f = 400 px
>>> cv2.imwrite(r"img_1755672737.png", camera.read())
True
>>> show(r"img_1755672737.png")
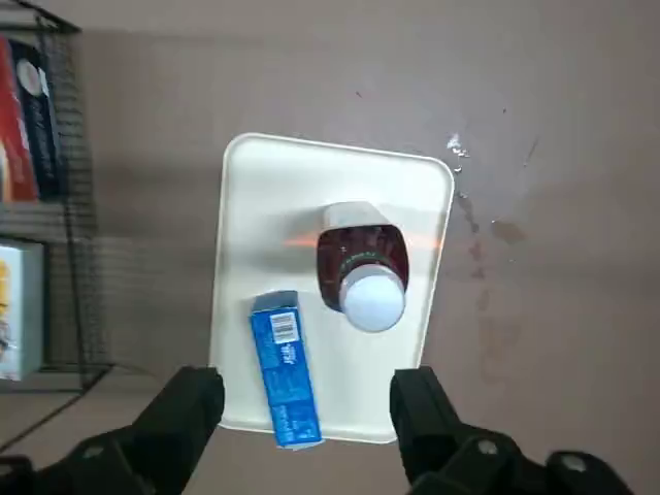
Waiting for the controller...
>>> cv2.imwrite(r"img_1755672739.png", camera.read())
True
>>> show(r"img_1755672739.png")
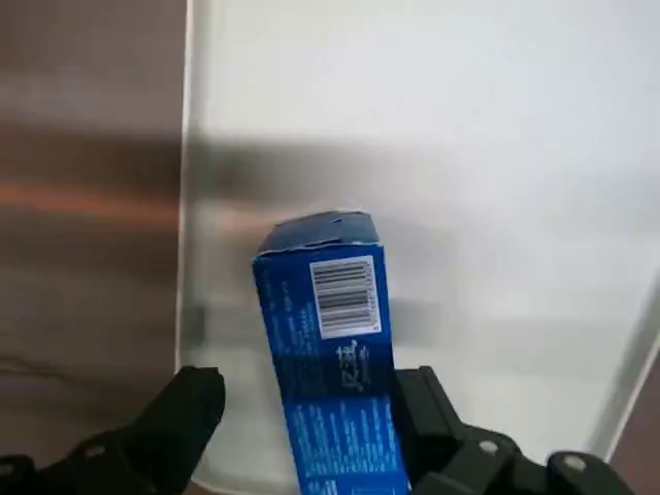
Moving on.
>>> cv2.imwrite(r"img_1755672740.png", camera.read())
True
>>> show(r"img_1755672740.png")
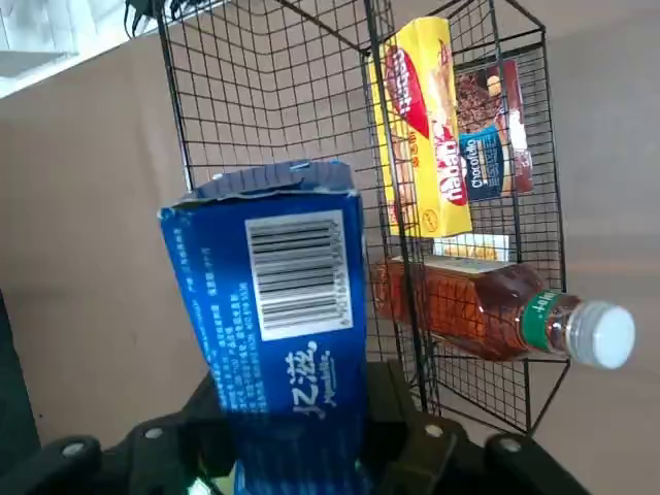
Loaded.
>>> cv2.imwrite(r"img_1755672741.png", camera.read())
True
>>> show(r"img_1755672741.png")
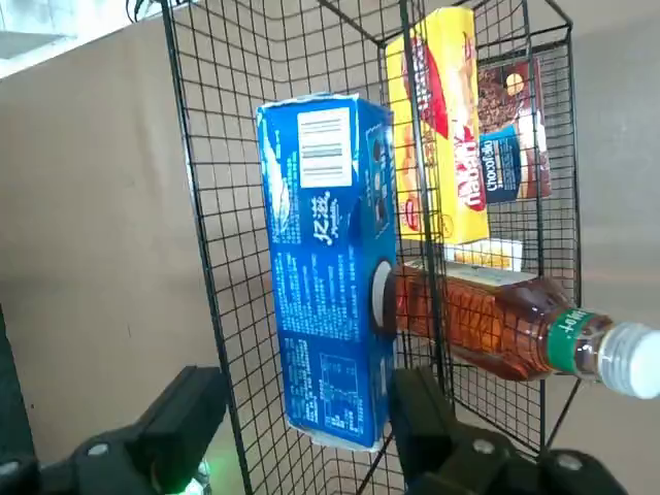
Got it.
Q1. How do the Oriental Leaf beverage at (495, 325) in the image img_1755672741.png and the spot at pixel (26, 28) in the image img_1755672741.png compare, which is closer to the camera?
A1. Oriental Leaf beverage at (495, 325) in the image img_1755672741.png

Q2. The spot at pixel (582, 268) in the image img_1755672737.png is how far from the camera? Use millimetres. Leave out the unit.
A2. 497

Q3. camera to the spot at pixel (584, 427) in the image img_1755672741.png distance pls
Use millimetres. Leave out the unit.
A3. 538

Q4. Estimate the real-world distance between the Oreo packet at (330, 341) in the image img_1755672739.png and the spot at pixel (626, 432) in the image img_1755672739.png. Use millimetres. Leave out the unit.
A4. 213

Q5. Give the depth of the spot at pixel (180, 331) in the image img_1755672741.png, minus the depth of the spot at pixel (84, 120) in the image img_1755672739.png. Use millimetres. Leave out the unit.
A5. 661

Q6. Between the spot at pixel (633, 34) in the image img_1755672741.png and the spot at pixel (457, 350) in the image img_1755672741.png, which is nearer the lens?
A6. spot at pixel (457, 350) in the image img_1755672741.png

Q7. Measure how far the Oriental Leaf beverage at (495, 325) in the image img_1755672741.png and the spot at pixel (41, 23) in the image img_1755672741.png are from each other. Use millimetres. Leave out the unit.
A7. 1055

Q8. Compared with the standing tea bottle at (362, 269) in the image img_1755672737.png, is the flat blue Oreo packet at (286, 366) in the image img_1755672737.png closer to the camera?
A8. No.

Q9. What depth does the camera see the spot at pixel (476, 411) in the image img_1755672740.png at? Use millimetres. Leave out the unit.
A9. 618

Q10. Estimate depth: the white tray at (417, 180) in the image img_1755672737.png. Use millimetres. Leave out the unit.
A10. 466

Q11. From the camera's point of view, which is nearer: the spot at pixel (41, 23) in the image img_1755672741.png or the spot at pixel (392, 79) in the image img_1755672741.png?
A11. spot at pixel (392, 79) in the image img_1755672741.png

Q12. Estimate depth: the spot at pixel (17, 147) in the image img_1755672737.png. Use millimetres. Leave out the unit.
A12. 387

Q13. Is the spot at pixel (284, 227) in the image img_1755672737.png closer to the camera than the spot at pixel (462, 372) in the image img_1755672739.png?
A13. No.

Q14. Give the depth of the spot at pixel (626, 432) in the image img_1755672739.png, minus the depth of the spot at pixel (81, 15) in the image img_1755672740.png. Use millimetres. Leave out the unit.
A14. -597

